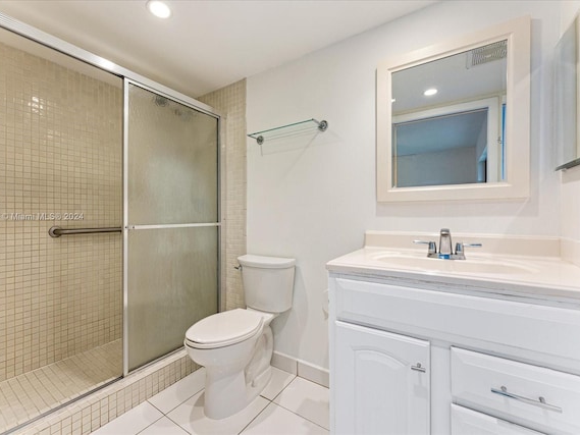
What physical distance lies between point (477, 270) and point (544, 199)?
0.41m

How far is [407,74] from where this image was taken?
141cm

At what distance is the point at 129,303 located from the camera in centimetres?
152

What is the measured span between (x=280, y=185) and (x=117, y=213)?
1.37 m

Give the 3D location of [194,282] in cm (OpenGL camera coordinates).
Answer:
(-72, -49, -193)

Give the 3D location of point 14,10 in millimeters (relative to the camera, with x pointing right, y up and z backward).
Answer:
(-1413, 1061, -1285)

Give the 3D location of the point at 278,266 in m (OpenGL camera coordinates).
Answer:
(-0.08, -0.31, -1.66)

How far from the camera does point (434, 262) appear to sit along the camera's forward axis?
1.19m

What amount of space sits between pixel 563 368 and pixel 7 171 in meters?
2.69

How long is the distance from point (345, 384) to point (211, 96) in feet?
7.41

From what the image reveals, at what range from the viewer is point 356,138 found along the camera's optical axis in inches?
60.6

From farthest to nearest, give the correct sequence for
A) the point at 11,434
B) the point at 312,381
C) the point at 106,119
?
the point at 106,119, the point at 312,381, the point at 11,434

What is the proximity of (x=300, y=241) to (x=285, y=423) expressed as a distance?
3.22 feet

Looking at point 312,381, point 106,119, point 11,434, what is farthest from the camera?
point 106,119

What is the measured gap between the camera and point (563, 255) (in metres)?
1.10

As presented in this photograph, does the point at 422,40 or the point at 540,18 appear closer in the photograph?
the point at 540,18

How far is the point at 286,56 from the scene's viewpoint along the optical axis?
1743 mm

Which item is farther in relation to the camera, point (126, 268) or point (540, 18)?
point (126, 268)

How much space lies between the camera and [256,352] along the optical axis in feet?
5.51

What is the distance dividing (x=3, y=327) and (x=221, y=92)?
219cm

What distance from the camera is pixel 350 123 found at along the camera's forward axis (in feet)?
5.12

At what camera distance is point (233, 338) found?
1.32 meters

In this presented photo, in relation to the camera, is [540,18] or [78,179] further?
[78,179]
